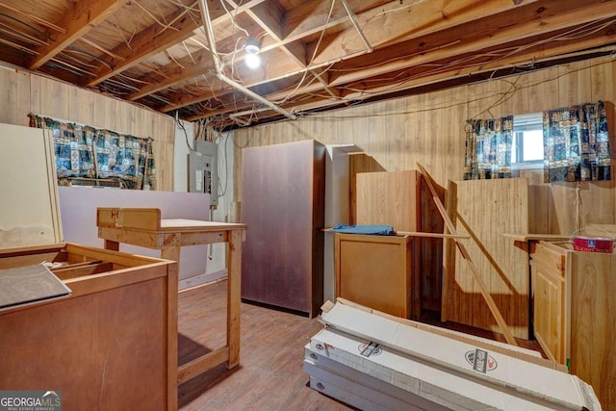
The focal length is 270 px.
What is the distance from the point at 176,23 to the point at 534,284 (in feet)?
11.8

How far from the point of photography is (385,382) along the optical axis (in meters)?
1.50

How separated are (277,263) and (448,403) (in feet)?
6.58

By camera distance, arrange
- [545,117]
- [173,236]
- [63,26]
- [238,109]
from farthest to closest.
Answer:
[238,109] → [545,117] → [63,26] → [173,236]

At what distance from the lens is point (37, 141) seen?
2078 mm

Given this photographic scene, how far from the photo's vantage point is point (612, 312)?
4.95 feet

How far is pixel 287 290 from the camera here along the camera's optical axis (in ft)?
9.59

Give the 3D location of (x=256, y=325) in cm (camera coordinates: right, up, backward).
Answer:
(-50, -118, -260)

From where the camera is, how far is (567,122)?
2342 millimetres

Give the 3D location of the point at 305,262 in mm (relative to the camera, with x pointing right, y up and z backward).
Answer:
(-26, -607, -2840)

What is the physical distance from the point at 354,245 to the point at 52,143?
2678 mm

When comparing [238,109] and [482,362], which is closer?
[482,362]

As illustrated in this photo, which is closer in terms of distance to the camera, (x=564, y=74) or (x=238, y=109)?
(x=564, y=74)

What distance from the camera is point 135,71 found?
2871 millimetres

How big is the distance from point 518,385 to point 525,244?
146cm

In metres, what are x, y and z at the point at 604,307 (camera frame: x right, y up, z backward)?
(1.70, -0.58, -1.52)

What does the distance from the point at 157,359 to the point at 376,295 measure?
1.80 meters

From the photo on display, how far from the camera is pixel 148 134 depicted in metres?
3.45

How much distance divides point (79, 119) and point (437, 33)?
3623mm

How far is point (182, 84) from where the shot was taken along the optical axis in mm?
3051

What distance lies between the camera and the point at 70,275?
3.97ft

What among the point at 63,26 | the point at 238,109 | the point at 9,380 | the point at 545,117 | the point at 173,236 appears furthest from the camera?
the point at 238,109

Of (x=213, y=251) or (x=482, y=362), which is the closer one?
(x=482, y=362)
